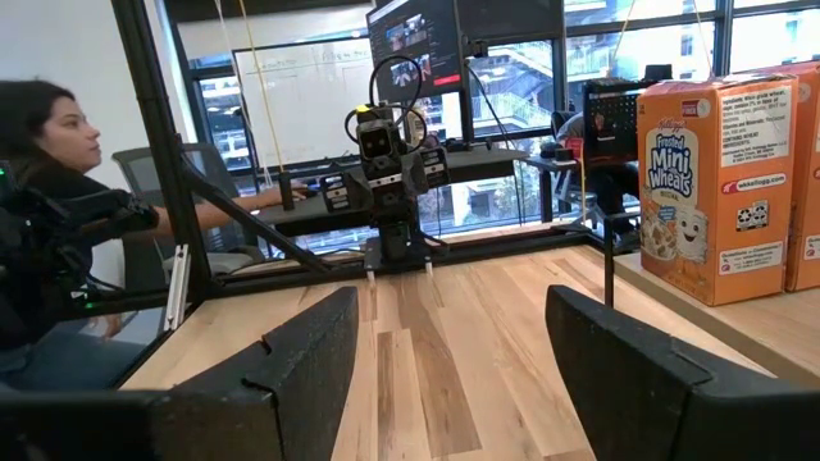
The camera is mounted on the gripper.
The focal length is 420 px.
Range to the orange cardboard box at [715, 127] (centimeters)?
20.8 cm
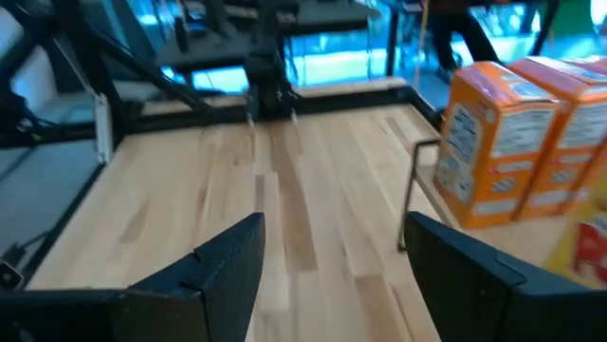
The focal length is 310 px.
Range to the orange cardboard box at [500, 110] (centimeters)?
20.4 cm
